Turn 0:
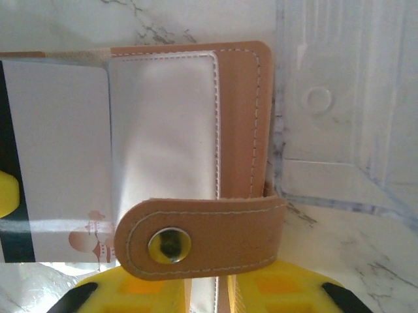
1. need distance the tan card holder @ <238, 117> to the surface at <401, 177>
About 4.7 centimetres.
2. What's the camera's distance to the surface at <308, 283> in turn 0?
It's 6.3 centimetres away.
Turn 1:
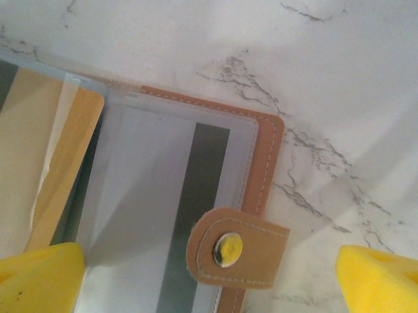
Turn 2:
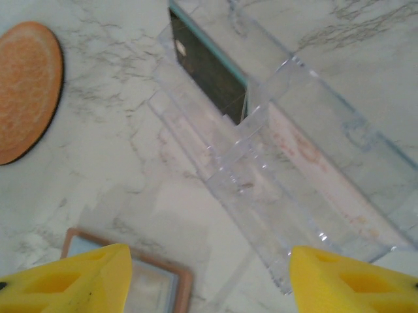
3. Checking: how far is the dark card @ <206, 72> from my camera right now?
Roughly 17.0 centimetres.
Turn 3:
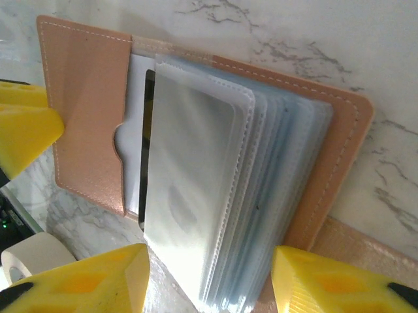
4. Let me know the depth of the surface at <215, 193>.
Maybe 8.8 centimetres.
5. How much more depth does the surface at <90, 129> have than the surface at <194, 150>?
Something like 5.0 centimetres.
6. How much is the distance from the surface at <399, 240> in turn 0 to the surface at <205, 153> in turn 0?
Close to 6.1 centimetres.
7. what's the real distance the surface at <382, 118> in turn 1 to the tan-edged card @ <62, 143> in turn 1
12.5 centimetres
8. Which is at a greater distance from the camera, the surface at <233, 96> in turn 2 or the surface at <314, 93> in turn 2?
The surface at <314, 93> in turn 2, it's more distant.
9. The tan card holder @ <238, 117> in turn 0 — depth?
It's roughly 7.9 centimetres from the lens.
